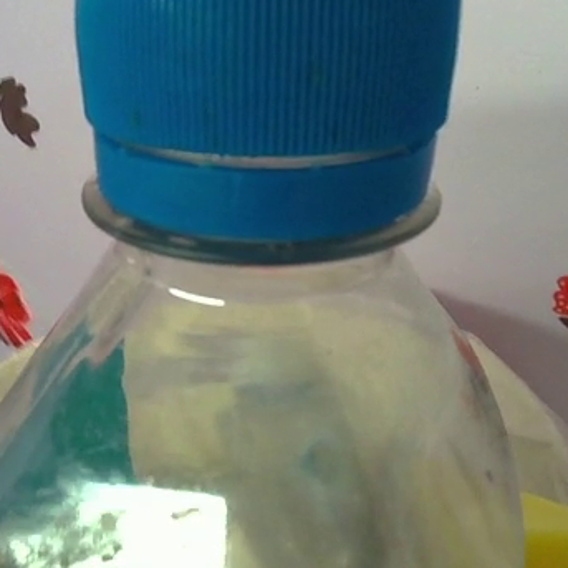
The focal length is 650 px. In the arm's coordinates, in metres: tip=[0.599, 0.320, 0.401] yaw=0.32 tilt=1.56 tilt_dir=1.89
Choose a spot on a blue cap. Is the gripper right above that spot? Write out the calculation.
Blue cap: pixel (267, 70)
Where the gripper would land: (222, 503)
Gap right in the picture ≈ 0.021 m
Gap up in the picture ≈ -0.008 m (as if seen from straight overhead; perspective puts the point's pixel above the landing spot)
Picture right, in the arm's axes = (cos(yaw), sin(yaw)) = (cos(0.32), sin(0.32)) = (0.949, 0.315)
Picture up, in the arm's axes = (-sin(yaw), cos(yaw)) = (-0.315, 0.949)
Move = gap right * picture right + gap up * picture up = 0.021 * (0.949, 0.315) + (-0.008) * (-0.315, 0.949) = (0.022, -0.001) m
Target = tip + move = (0.599, 0.320) + (0.022, -0.001) = (0.621, 0.319) m
Distance to move = sqrt(0.022^2 + (-0.001)^2) = 0.022 m
Lined up (within 0.02 m)? 0.022 >= 0.02, so no
